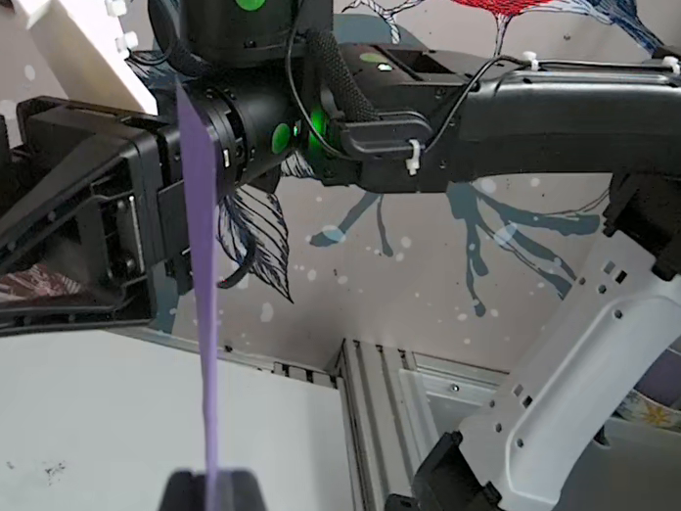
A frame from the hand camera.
Input: distance camera the spot at (645, 429)
(Unit: inches)
Output: 36.7 inches
Input: How far back from the lens is the spot at (496, 201)? (Unit: inches)
Output: 32.3 inches
Input: What depth does the camera see the spot at (239, 70) at? (Unit: inches)
Output: 12.0 inches
Input: Roughly how far is the spot at (239, 70) from the spot at (88, 77) in the actual scene? (Unit: inches)
Output: 3.3 inches
Input: Is the spot at (355, 354) located more distant from the camera compared to the spot at (88, 77)? Answer yes or no.
Output: yes
Input: The spot at (25, 158) or the spot at (148, 445): which one is farther away from the camera?
Output: the spot at (148, 445)
Input: Any idea how far the spot at (25, 158) is from the spot at (645, 429)? (Unit: inches)
Output: 33.8 inches
